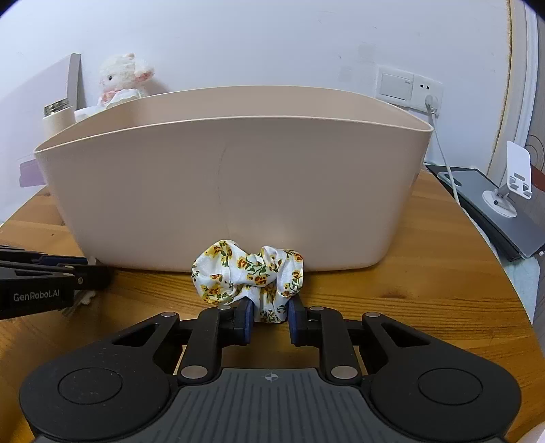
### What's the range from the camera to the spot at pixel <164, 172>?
0.11 metres.

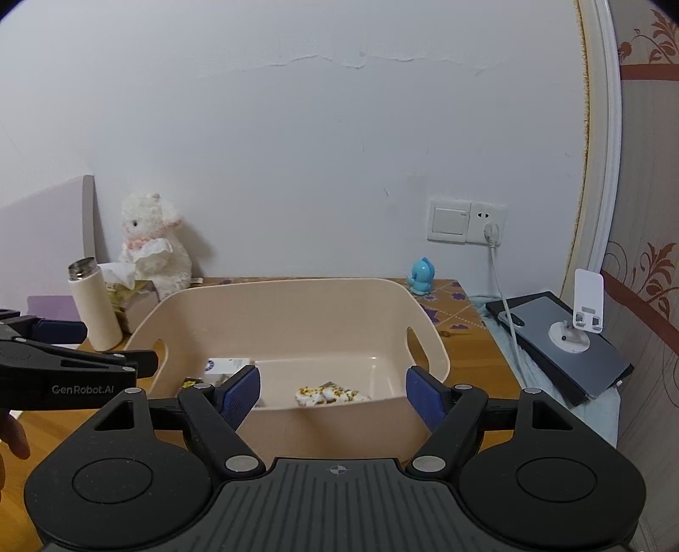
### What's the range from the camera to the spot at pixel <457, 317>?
0.52 metres.

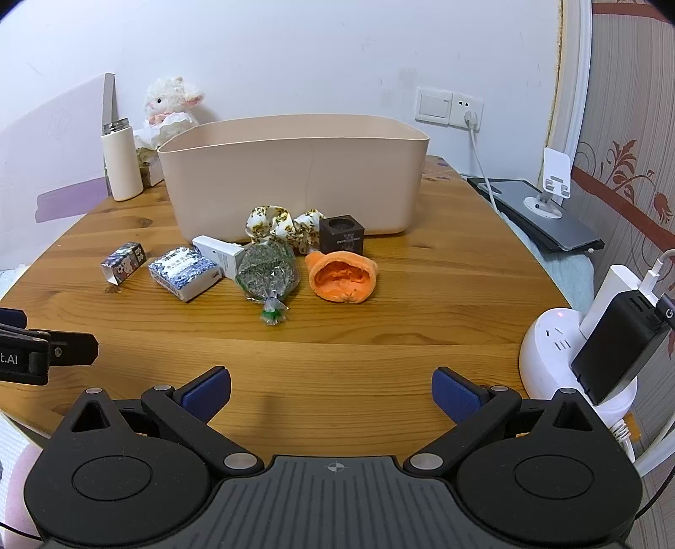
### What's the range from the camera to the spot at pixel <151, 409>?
0.07 metres.

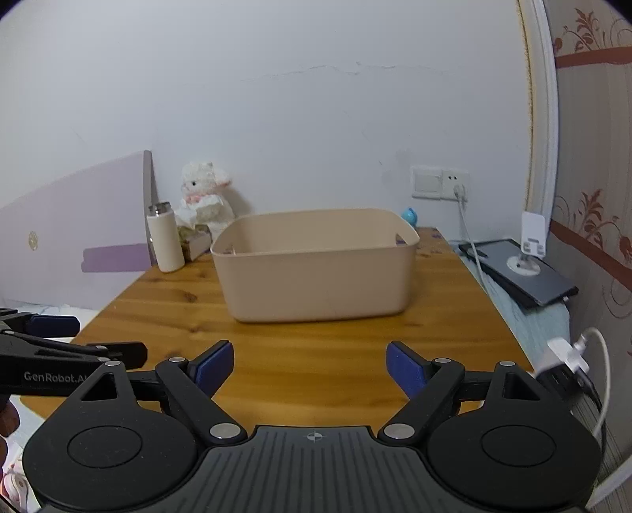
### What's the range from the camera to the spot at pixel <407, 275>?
0.39 metres.

